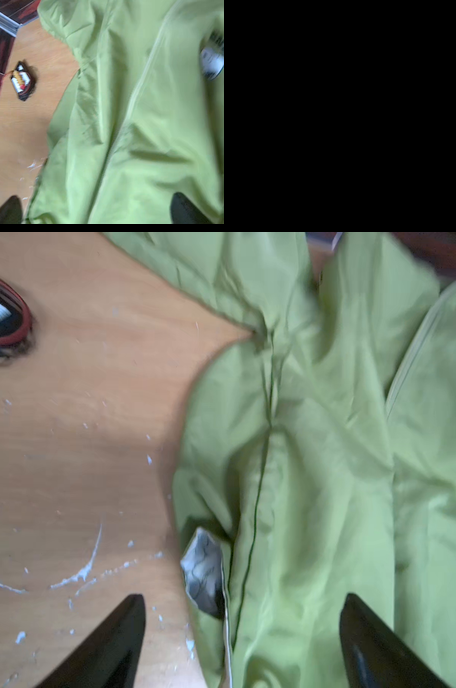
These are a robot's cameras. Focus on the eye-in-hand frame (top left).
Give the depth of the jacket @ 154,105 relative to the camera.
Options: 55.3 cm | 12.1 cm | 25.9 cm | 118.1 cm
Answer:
25.9 cm
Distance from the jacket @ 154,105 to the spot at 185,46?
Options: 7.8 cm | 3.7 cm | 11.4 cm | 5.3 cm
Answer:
7.8 cm
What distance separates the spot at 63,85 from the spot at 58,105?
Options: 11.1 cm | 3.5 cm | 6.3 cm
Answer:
6.3 cm
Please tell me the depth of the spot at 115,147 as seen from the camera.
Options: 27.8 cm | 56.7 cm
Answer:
27.8 cm
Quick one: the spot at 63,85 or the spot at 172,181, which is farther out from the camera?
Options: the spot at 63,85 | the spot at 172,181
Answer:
the spot at 63,85
